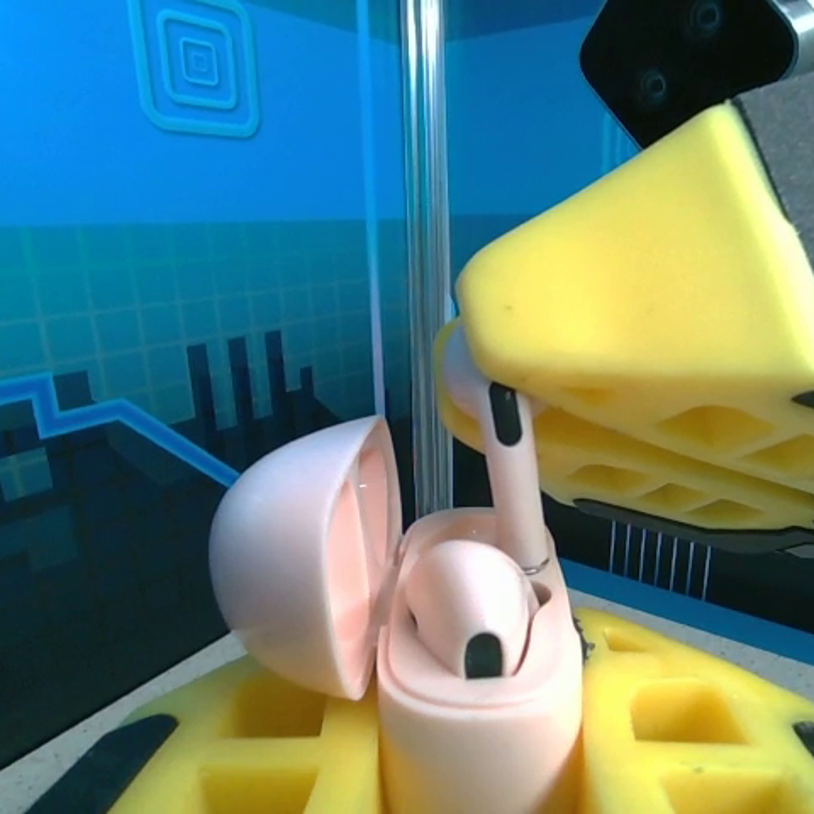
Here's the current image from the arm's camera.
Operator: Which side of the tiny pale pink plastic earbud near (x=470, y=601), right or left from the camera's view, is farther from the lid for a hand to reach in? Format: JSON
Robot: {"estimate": "right"}
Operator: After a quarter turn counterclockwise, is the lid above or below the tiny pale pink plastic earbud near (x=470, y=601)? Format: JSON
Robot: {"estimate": "below"}
